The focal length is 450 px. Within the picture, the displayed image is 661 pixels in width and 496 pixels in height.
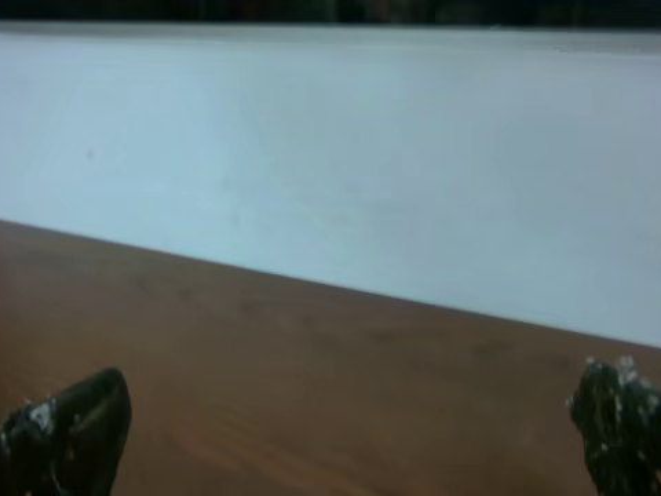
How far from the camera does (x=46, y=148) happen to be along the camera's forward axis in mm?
819

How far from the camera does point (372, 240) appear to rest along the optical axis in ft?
2.140

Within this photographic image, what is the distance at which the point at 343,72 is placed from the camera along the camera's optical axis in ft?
1.885

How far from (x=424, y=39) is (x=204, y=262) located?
0.492 metres

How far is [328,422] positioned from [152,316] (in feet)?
1.015

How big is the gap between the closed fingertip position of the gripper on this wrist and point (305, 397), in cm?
42.0

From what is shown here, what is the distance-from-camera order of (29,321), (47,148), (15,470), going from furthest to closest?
(47,148) → (29,321) → (15,470)

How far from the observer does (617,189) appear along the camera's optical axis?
51.3 cm

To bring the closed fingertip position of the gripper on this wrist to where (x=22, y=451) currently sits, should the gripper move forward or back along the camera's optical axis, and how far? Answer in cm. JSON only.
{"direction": "back", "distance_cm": 2.9}

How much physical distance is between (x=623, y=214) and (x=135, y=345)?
0.621m

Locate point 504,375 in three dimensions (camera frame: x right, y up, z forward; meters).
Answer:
(0.206, -0.150, 0.521)

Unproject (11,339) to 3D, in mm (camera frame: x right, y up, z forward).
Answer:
(-409, -118, 581)

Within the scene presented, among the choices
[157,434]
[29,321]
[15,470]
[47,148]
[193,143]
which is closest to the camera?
[15,470]

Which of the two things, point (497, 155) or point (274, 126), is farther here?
point (274, 126)

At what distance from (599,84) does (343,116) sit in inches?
11.93

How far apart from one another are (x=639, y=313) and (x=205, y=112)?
658mm

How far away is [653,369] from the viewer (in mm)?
527

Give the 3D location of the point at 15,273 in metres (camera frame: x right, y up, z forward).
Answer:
(-0.512, -0.041, 0.736)

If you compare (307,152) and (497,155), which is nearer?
(497,155)

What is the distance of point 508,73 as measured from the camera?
0.507m

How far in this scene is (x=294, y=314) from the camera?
0.635 metres

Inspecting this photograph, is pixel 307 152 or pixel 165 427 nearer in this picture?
pixel 165 427

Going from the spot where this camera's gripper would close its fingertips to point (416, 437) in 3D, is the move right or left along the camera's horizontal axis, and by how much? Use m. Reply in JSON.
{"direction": "right", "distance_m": 0.084}

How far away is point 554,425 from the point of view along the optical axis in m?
0.456

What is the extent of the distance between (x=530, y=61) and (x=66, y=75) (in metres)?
0.706

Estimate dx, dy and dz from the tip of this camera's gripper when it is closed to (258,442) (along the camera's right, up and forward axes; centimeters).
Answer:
(-7.3, -15.6, 34.4)

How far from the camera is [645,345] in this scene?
0.569 metres
